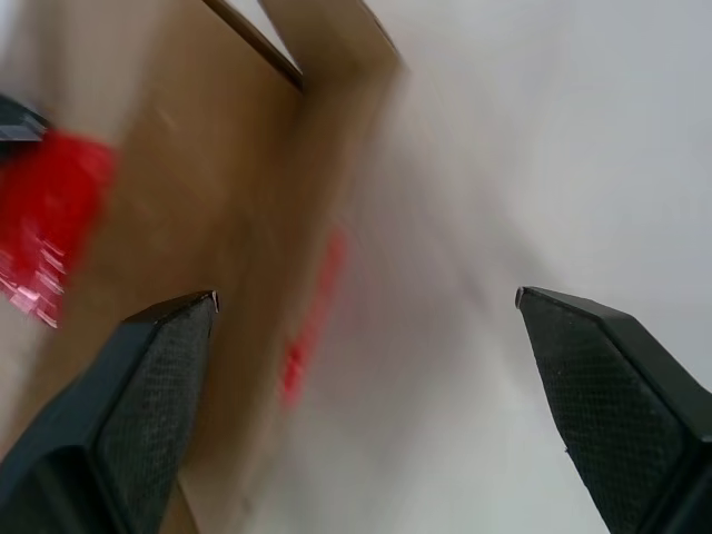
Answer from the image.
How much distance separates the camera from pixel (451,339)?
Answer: The camera is 4.7 inches from pixel (451,339).
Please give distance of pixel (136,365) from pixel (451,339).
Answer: Straight line: 3.2 inches.
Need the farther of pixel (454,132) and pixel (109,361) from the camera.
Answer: That's pixel (454,132).
